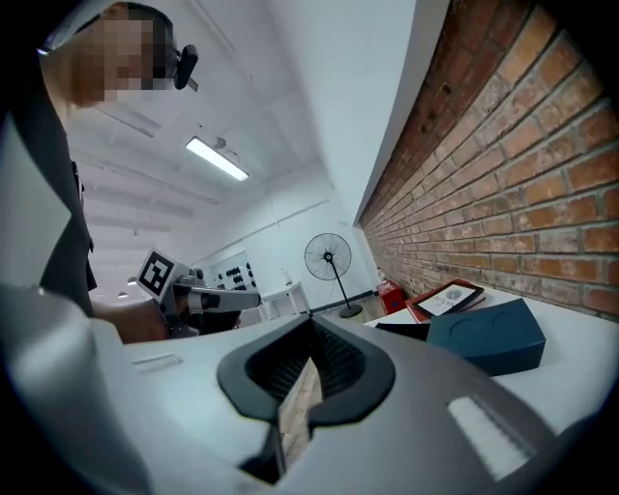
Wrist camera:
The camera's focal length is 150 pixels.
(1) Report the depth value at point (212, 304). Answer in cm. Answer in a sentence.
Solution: The depth of point (212, 304) is 17.3 cm.
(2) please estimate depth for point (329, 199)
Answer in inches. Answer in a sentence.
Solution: Point (329, 199) appears at a camera distance of 115.5 in.
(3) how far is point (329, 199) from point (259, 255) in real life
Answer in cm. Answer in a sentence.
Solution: From point (259, 255) to point (329, 199) it is 203.2 cm.
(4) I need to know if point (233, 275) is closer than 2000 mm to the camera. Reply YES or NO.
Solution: NO
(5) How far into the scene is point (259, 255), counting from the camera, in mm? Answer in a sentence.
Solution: The distance between the lens and point (259, 255) is 3316 mm.
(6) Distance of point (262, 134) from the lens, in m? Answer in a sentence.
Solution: The distance from the camera to point (262, 134) is 1.942 m.
